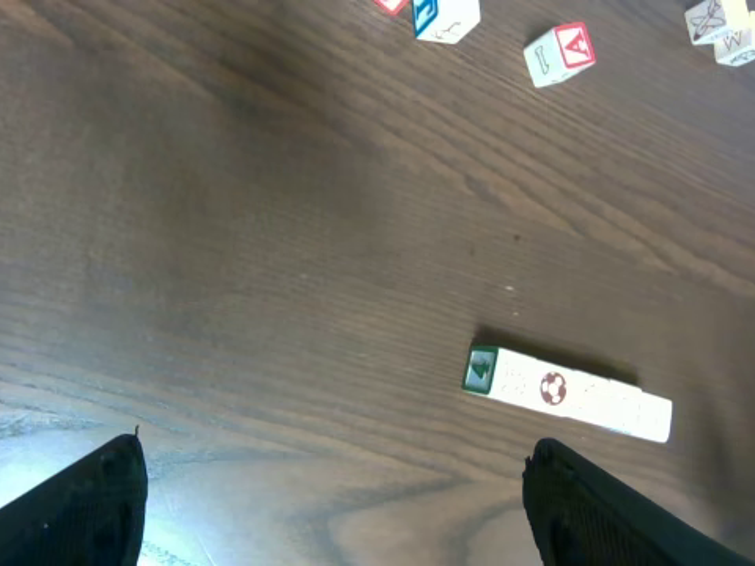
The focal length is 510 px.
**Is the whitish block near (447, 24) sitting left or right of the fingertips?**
It's right for the whitish block near (447, 24).

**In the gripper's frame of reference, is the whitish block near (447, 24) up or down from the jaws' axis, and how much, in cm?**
It's 7.8 cm up in the gripper's frame.

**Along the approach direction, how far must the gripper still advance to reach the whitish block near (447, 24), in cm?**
Close to 28.1 cm.

